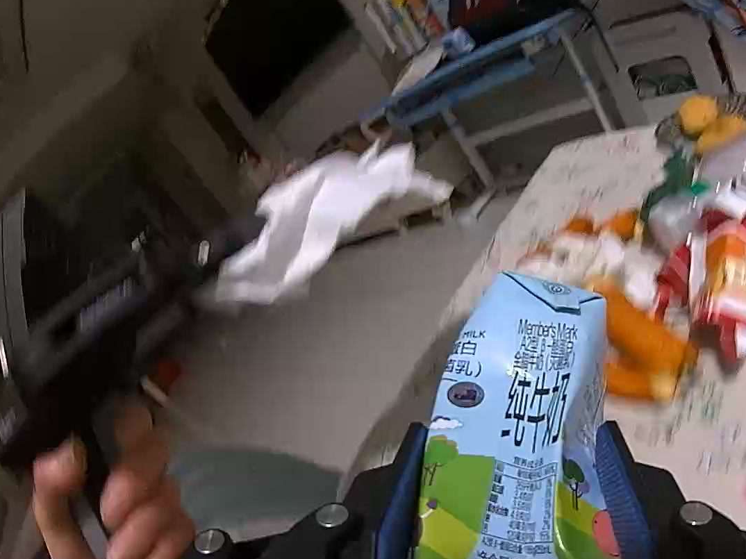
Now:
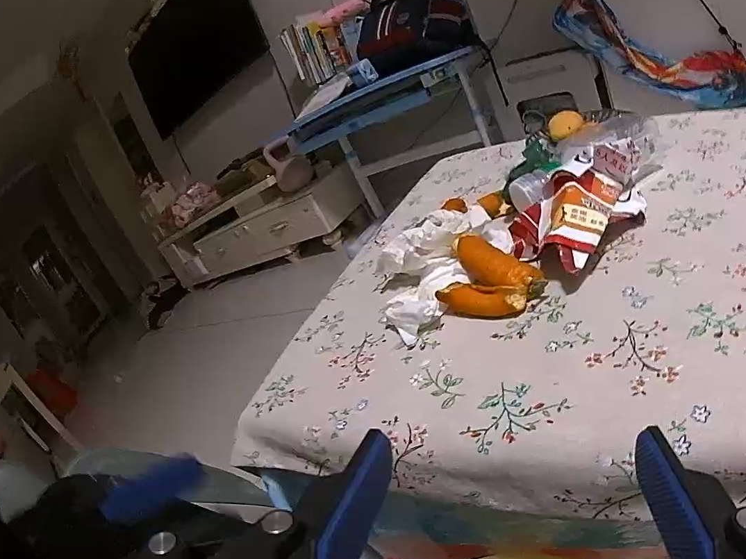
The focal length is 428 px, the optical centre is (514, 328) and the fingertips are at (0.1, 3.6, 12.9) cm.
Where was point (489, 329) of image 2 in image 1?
[631, 417]
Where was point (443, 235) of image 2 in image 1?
[574, 277]
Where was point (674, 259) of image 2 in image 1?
out of view
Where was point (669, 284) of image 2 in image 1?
out of view
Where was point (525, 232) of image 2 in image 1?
[672, 282]
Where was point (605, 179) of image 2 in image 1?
out of view
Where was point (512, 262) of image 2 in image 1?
[661, 333]
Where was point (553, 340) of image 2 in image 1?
[708, 453]
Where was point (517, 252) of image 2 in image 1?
[661, 305]
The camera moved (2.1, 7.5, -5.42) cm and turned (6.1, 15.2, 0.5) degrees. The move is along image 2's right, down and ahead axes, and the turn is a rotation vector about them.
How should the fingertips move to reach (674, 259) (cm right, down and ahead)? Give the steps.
Match in image 1: out of view, so can't triangulate
Depth ≈ 27.9 cm
Right of the camera ≈ 11.1 cm
Down from the camera ≈ -4.8 cm
Offset = (right, down, depth) - fingertips = (11.1, -4.8, 27.9) - (0.1, 3.6, 12.9) = (11.0, -8.4, 15.0) cm
Would the fingertips close on that exact spot? no
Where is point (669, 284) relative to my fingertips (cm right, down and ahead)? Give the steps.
Match in image 1: out of view, so can't triangulate
Depth ≈ 26.1 cm
Right of the camera ≈ 9.9 cm
Down from the camera ≈ -2.8 cm
Offset = (right, down, depth) - fingertips = (9.9, -2.8, 26.1) - (0.1, 3.6, 12.9) = (9.8, -6.4, 13.2) cm
Would the fingertips close on that exact spot? no
